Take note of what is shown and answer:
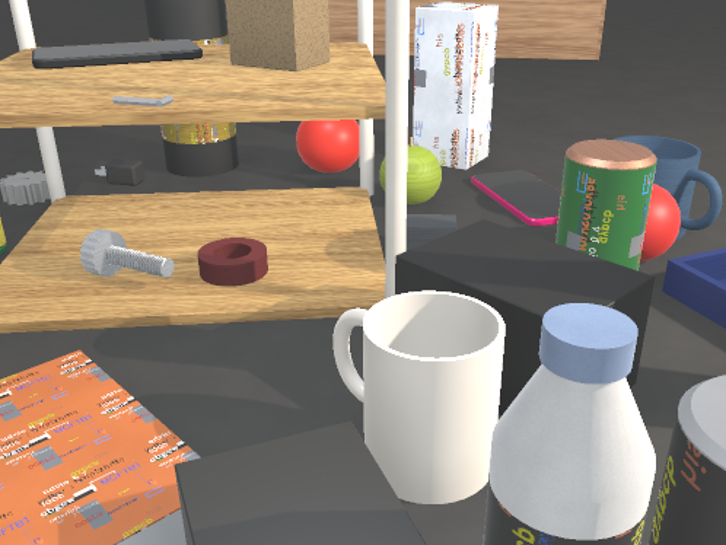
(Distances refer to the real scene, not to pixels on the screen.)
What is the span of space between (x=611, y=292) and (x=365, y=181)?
1.387 ft

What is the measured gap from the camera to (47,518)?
35.2 centimetres

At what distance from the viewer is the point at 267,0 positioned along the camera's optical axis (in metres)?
0.61

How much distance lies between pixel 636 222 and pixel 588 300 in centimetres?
15.1

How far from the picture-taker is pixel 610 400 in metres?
0.24

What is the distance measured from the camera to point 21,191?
807 millimetres

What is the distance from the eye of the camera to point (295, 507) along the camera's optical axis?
313mm

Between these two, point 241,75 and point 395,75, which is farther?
point 241,75

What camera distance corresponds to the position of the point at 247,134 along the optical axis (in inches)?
41.67

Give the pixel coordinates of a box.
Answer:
(277, 28)

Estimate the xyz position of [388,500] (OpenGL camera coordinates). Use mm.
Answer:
(11, -97, -316)

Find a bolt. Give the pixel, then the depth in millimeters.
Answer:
(114,254), 614 millimeters

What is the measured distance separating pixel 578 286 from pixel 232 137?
0.56m

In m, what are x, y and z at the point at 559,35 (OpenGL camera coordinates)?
(0.408, 0.493, -1.549)

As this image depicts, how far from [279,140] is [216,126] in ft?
0.54

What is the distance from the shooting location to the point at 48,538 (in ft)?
1.12

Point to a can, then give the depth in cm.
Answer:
(607, 200), 53.9 cm

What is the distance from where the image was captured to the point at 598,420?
0.24m
